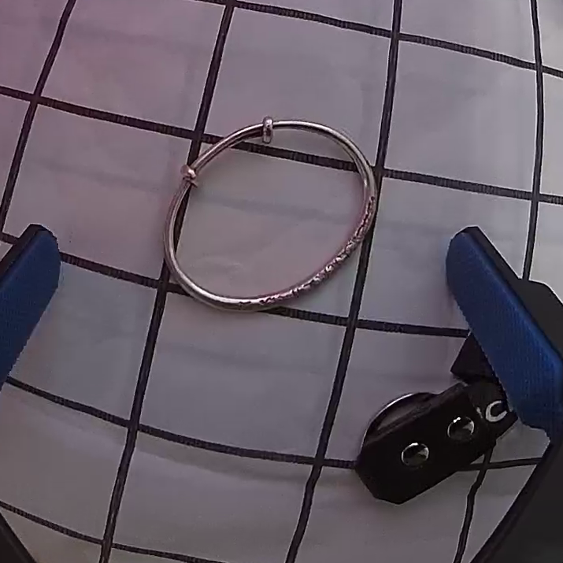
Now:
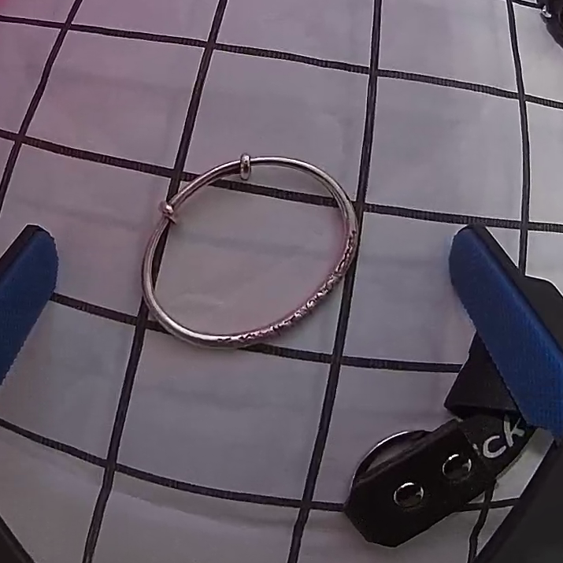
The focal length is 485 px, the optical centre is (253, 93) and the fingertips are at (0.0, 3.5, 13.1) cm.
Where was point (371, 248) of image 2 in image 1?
[389, 213]
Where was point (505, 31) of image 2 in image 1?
out of view
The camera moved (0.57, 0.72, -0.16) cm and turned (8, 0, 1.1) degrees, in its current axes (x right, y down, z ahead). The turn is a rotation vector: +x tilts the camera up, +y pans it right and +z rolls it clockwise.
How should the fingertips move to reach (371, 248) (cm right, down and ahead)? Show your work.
In image 1: (389, 213)
Lens distortion: small
Corrected for the turn = (389, 213) rotated by (-8, 0, -1.1) degrees = (398, 285)
Disparity in y = 285 − 248 = 37 px
Pixels from centre = 285 − 93 = 192 px
Depth = (focal length × move down − pixels from centre × move ahead) / disparity = (485 × 0.72 − 192 × (-0.16)) / 37 = (349.2 − (-30.72)) / 37 = 379.92 / 37 = 10.3 cm
Right of the camera ≈ 2.7 cm
Down from the camera ≈ 3.5 cm
From the fingertips = (right, down, depth) − fingertips = (2.7, 3.5, 10.3) − (0.0, 3.5, 13.1) = (2.7, 0.0, -2.8) cm
Between the fingers? maybe
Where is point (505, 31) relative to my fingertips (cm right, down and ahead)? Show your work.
In image 1: out of view, so can't triangulate
Estimated depth ≈ 14.0 cm
Right of the camera ≈ 8.1 cm
Down from the camera ≈ -2.0 cm
From the fingertips = (right, down, depth) − fingertips = (8.1, -2.0, 14.0) − (0.0, 3.5, 13.1) = (8.1, -5.5, 0.9) cm
Between the fingers? no
